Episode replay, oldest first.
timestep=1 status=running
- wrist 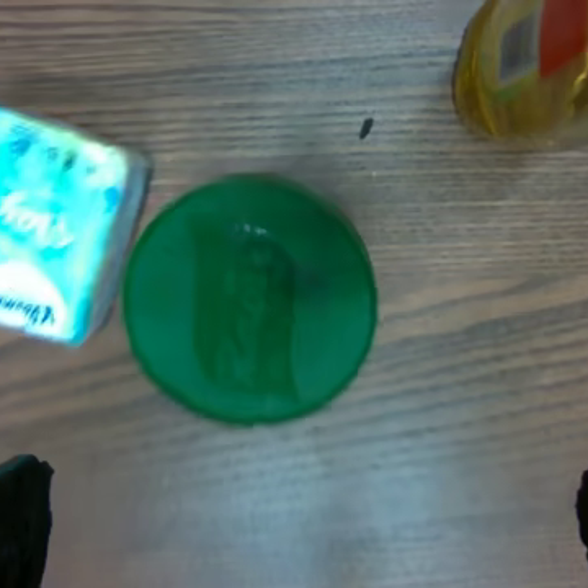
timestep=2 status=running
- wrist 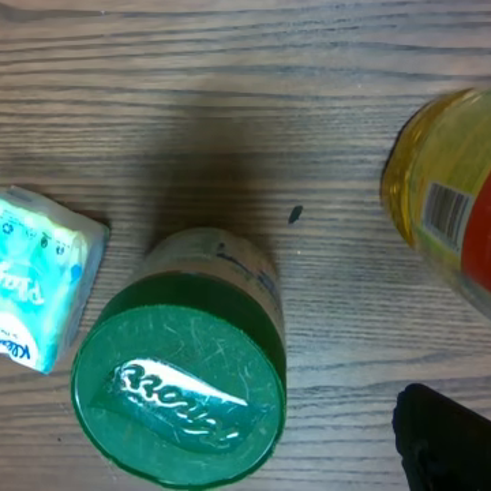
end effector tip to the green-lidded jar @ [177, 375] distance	3.1 centimetres.
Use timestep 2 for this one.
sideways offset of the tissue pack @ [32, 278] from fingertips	Left: 6.7 centimetres.
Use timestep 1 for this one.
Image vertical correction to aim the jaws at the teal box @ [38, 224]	Up.
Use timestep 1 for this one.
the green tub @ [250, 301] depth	13.2 centimetres.
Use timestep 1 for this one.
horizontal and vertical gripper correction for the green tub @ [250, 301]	Left: 1.9 centimetres, up: 1.4 centimetres.
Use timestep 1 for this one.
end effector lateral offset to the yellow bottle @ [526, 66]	Right: 5.2 centimetres.
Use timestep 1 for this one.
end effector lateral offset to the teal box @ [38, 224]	Left: 10.1 centimetres.
